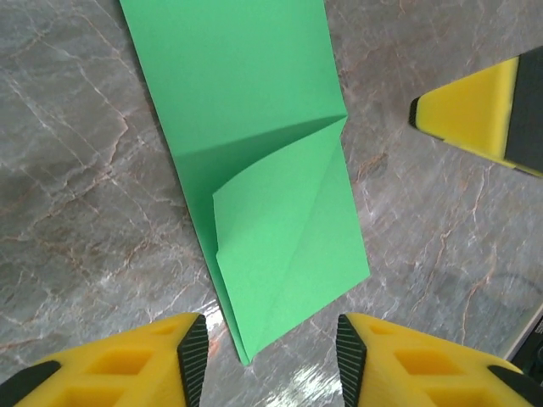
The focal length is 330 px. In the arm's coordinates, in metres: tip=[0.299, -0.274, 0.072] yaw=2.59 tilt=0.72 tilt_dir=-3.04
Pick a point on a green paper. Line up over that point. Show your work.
Green paper: pixel (240, 74)
Spot straight below the gripper: (193, 281)
Gap right in the image ≈ 0.023 m
Gap up in the image ≈ 0.092 m
Image right, in the arm's axes = (cos(yaw), sin(yaw)) = (cos(2.59), sin(2.59)) = (-0.852, 0.524)
Image up, in the arm's axes = (-sin(yaw), cos(yaw)) = (-0.524, -0.852)
Move = gap right × image right + gap up × image up = 0.023 × (-0.852, 0.524) + 0.092 × (-0.524, -0.852) = (-0.068, -0.066) m
Goal = tip + move = (0.299, -0.274) + (-0.068, -0.066) = (0.231, -0.340) m
Distance to move = √((-0.068)² + (-0.066)²) = 0.095 m
Lined up already (within 0.02 m)? 0.095 ≥ 0.02, so no
